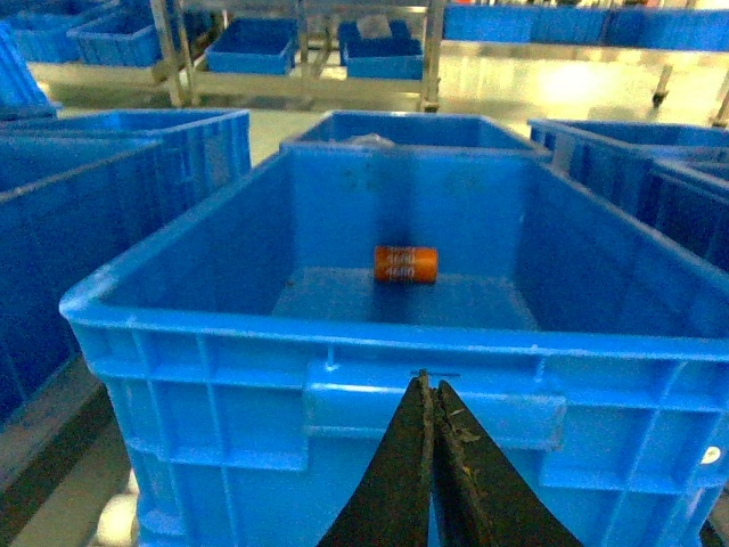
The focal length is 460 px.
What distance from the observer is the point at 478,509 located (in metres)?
0.066

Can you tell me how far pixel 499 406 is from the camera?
0.179m

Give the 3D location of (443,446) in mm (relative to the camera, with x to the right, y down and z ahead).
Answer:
(12, 28, 78)

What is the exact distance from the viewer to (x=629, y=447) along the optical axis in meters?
0.202

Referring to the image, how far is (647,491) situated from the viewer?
0.678 ft

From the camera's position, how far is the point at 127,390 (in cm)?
20.6

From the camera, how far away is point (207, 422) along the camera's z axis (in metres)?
0.206

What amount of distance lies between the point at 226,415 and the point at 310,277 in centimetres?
39.4

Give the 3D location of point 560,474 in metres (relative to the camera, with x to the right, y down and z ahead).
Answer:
(0.087, 0.087, 0.209)

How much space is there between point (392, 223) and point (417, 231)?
34 mm

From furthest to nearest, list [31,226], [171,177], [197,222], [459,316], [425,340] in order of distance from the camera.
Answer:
1. [171,177]
2. [459,316]
3. [31,226]
4. [197,222]
5. [425,340]

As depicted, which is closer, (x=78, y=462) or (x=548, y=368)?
(x=548, y=368)

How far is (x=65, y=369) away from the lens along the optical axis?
0.405m

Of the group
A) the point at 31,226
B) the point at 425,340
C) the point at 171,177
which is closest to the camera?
the point at 425,340

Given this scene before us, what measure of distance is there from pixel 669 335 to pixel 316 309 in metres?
0.352

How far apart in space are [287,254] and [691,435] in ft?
1.492

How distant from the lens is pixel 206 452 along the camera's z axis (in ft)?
0.703

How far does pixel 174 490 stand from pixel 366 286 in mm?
376

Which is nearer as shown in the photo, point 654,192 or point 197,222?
point 197,222

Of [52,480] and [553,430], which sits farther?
[52,480]

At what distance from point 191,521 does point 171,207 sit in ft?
1.696

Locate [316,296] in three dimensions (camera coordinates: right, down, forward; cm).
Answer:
(-6.7, 1.4, 55.2)

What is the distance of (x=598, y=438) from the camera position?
0.199 m
